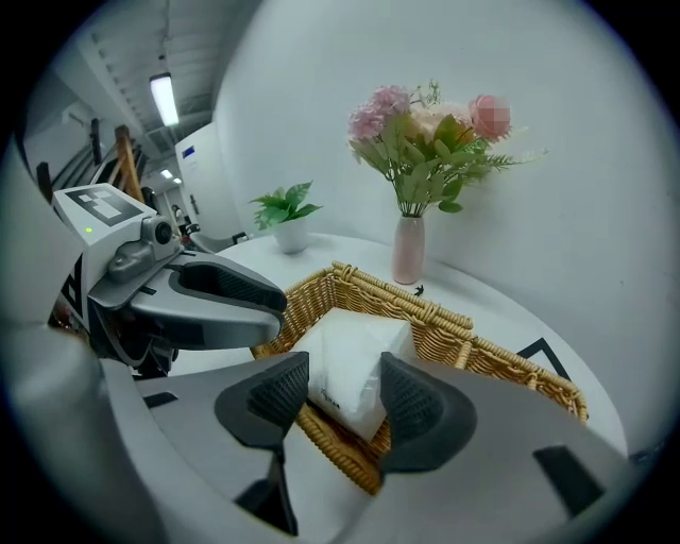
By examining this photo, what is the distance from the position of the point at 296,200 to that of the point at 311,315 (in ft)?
1.003

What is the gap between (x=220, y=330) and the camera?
78 millimetres

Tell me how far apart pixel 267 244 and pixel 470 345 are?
0.609m

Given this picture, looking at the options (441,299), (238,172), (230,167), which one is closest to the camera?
(441,299)

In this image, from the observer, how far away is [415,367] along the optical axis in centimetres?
7.1

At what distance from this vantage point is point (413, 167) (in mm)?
176

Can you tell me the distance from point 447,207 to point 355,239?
12.79 inches

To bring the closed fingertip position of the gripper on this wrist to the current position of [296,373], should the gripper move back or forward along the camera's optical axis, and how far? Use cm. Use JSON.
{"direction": "back", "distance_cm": 2.8}

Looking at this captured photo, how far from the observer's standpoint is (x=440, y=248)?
0.339m

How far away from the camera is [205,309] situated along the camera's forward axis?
0.248ft

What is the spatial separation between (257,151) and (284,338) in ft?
3.680

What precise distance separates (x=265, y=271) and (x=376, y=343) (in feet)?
1.259

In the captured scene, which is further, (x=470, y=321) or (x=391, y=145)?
(x=391, y=145)

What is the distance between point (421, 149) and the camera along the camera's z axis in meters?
0.150

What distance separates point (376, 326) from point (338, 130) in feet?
1.726

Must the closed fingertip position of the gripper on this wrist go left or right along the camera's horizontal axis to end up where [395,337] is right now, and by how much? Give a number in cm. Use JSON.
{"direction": "right", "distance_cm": 4.4}

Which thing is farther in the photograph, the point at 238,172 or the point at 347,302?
the point at 238,172

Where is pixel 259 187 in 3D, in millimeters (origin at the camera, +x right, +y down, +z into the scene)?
(-590, -614, 983)

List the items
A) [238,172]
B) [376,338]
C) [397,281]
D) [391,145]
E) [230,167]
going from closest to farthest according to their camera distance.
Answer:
[376,338] → [391,145] → [397,281] → [238,172] → [230,167]

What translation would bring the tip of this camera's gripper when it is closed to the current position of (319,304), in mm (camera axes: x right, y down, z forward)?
(-25, -12, 108)

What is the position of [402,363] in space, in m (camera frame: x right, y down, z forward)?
(0.032, 0.048, 0.077)

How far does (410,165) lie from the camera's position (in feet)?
0.578

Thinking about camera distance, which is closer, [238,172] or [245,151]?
[245,151]

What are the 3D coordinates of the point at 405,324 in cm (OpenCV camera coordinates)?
(4.7, 3.8, 11.5)

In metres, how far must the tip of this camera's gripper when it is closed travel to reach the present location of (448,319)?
0.103

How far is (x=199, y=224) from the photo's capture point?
6.875ft

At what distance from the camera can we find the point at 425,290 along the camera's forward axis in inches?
11.28
